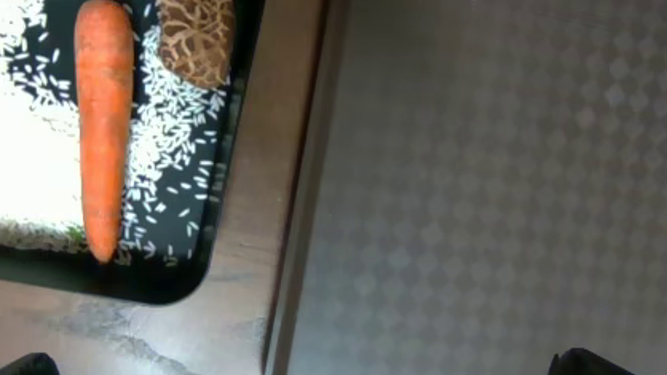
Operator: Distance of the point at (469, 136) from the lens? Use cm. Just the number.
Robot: 32
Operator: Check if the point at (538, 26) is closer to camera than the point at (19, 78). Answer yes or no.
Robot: no
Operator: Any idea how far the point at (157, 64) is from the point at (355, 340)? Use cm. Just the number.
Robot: 20
